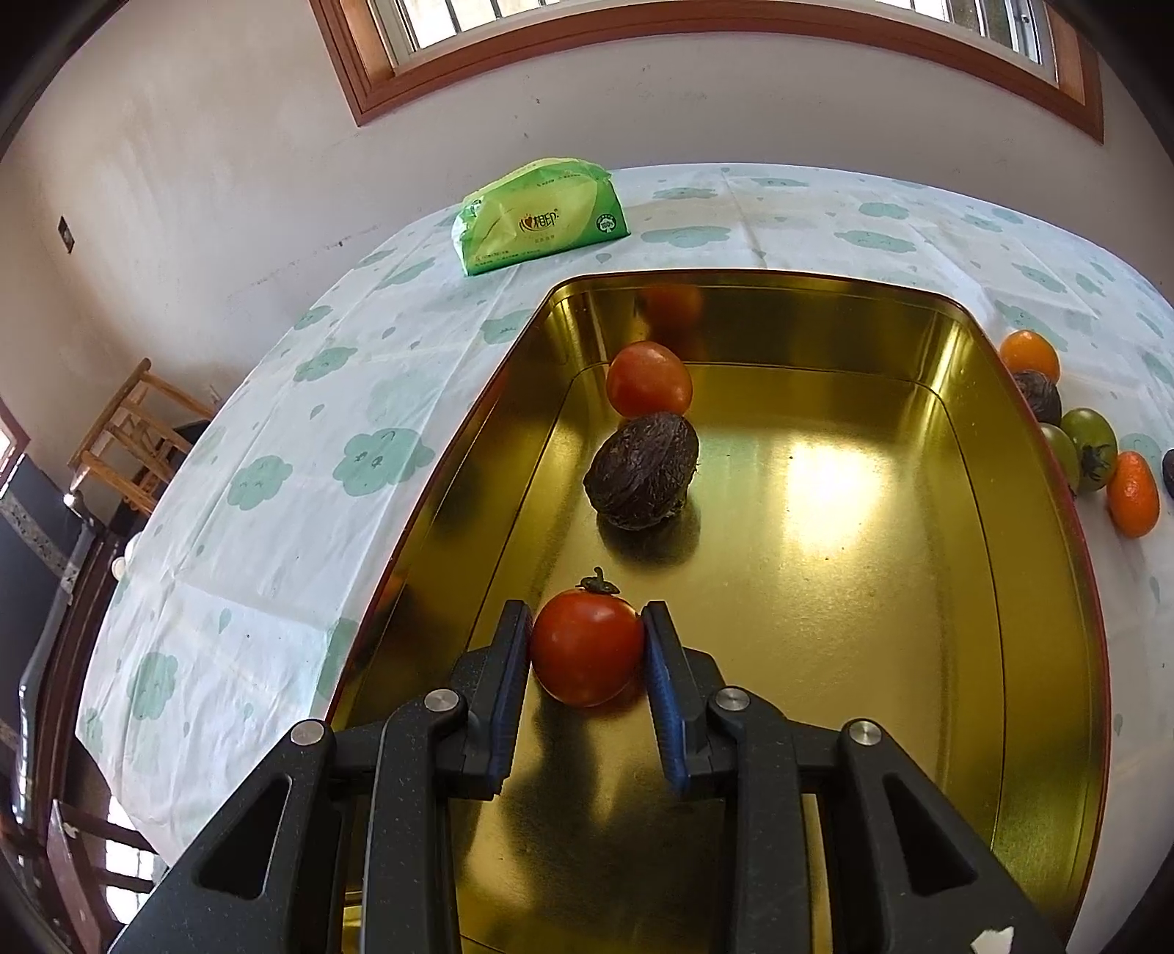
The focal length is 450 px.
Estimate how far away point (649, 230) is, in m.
0.32
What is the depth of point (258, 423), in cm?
28.0
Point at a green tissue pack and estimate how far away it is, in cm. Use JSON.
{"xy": [541, 215], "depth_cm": 29.7}
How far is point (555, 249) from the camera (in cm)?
31.3
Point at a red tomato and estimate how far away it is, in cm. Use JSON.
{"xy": [585, 646], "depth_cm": 10.1}
